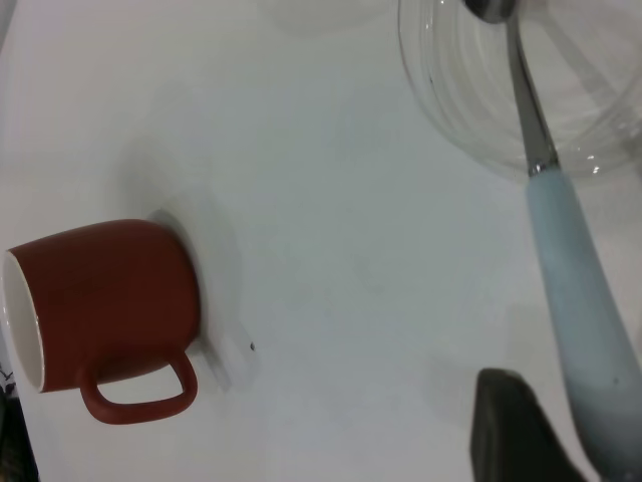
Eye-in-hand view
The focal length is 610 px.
### What's the spatial distance between the point at (533, 311) and the point at (313, 263) (mm)?
Close to 106 mm.

### Of the point at (438, 104) and the point at (175, 211), which has the smaller depth?
That would be the point at (438, 104).

### Depth estimate for the point at (533, 311), please. Use mm.
It's about 186 mm away.

### Given the point at (357, 352) and the point at (561, 166), return the one closer to the camera.
Going with the point at (561, 166).

